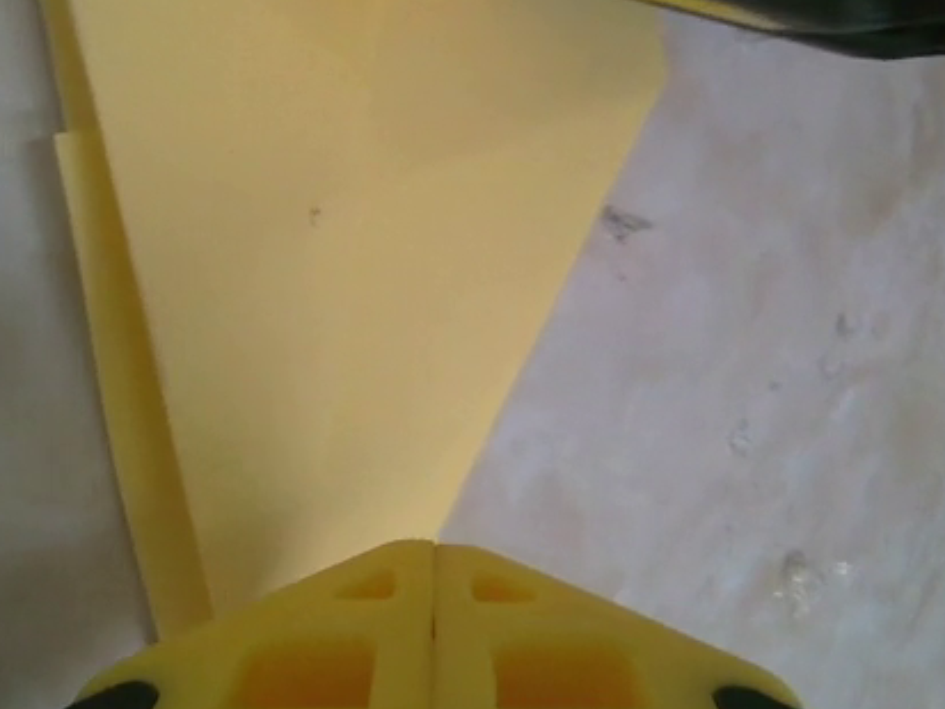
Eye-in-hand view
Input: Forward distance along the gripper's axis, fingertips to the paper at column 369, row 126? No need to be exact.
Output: Approximately 2 in
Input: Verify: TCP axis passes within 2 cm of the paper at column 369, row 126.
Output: No
